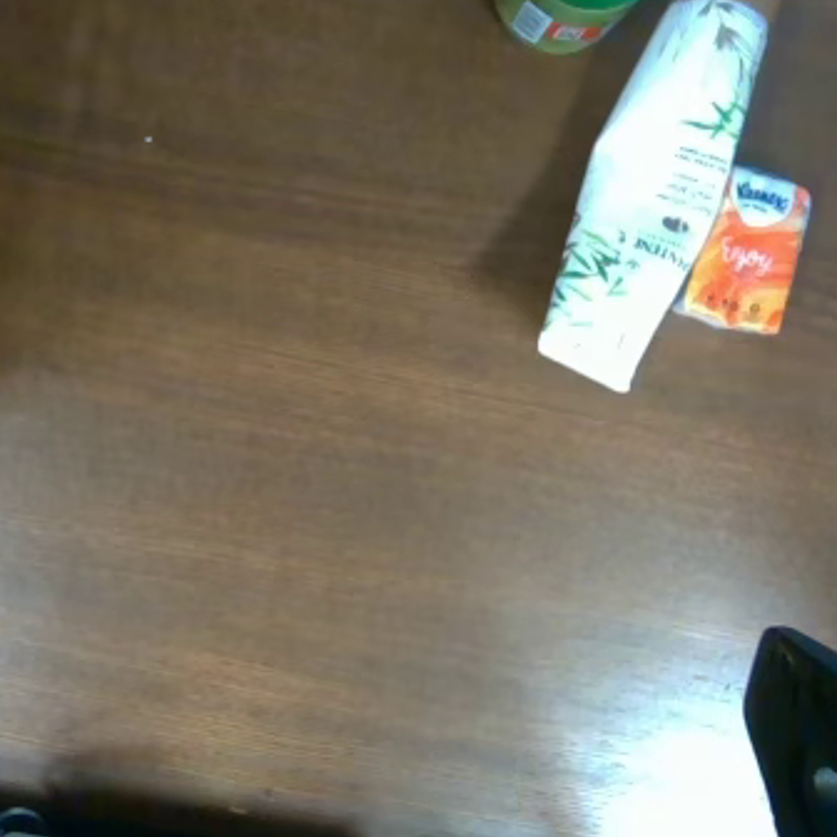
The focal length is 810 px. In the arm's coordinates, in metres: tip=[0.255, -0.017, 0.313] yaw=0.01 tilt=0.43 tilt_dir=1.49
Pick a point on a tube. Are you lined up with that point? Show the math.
Tube: pixel (671, 130)
Spot straight below the gripper: (328, 442)
Offset right in the picture ≈ 0.163 m
Offset up in the picture ≈ 0.153 m
Picture right, in the arm's axes = (cos(yaw), sin(yaw)) = (cos(0.01), sin(0.01)) = (1.000, 0.010)
Picture up, in the arm's axes = (-sin(yaw), cos(yaw)) = (-0.010, 1.000)
Move = offset right × picture right + offset up × picture up = 0.163 × (1.000, 0.010) + 0.153 × (-0.010, 1.000) = (0.161, 0.155) m
New position = tip + move = (0.255, -0.017) + (0.161, 0.155) = (0.416, 0.138) m
Distance to move = √(0.161² + 0.155²) = 0.223 m
Lined up (within 0.02 m)? 0.223 ≥ 0.02, so no
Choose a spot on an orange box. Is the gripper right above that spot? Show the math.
Orange box: pixel (738, 287)
Spot straight below the gripper: (328, 442)
Offset right in the picture ≈ 0.203 m
Offset up in the picture ≈ 0.080 m
Picture right, in the arm's axes = (cos(yaw), sin(yaw)) = (cos(0.01), sin(0.01)) = (1.000, 0.010)
Picture up, in the arm's axes = (-sin(yaw), cos(yaw)) = (-0.010, 1.000)
Move = offset right × picture right + offset up × picture up = 0.203 × (1.000, 0.010) + 0.080 × (-0.010, 1.000) = (0.202, 0.082) m
New position = tip + move = (0.255, -0.017) + (0.202, 0.082) = (0.457, 0.065) m
Distance to move = √(0.202² + 0.082²) = 0.218 m
Lined up (within 0.02 m)? 0.218 ≥ 0.02, so no
